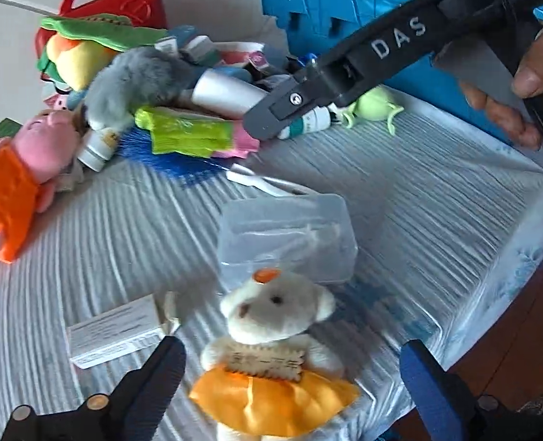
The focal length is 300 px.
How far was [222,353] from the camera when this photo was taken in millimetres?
140

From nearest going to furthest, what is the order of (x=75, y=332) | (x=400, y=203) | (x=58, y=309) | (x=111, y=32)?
(x=75, y=332) < (x=58, y=309) < (x=400, y=203) < (x=111, y=32)

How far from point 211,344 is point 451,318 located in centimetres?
15.5

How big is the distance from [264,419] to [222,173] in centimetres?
22.7

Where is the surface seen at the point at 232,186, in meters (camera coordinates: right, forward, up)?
(-0.035, 0.272, 0.031)

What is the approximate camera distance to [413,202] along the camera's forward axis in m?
0.245

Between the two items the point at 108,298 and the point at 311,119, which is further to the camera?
the point at 311,119

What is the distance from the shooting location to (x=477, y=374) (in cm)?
72.3

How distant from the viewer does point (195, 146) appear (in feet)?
0.807

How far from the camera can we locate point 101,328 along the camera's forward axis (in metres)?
0.159

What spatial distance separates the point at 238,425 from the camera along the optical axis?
10.8 centimetres

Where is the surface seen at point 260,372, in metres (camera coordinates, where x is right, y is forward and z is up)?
(-0.006, 0.128, -0.071)

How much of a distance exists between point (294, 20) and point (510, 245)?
21.31 inches

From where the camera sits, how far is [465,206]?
23.8 centimetres

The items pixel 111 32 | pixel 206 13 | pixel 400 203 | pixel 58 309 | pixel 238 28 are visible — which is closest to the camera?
pixel 58 309

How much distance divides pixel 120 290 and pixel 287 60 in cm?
44.2

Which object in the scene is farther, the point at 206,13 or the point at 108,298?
the point at 206,13

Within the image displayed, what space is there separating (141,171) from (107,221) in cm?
7.8

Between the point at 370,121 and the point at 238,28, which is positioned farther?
the point at 238,28

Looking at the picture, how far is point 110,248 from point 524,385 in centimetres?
123.2

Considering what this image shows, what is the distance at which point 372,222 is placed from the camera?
229 millimetres

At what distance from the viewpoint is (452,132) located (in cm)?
34.1

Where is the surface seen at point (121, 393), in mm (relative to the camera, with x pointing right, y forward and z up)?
(-47, 71, -50)
